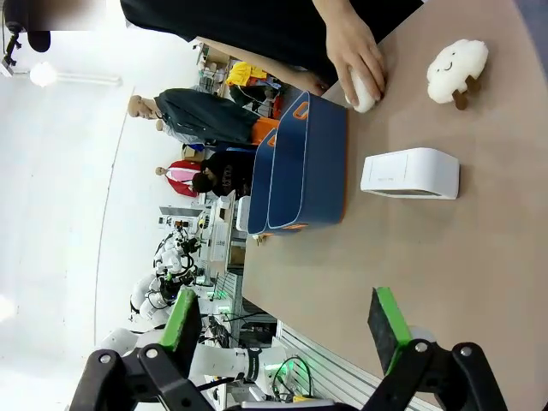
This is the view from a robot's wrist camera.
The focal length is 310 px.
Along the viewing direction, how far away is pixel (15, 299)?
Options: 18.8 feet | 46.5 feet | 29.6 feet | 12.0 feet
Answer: 12.0 feet
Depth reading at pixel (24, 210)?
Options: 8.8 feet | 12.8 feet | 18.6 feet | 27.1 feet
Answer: 12.8 feet
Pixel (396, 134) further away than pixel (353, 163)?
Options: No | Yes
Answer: No
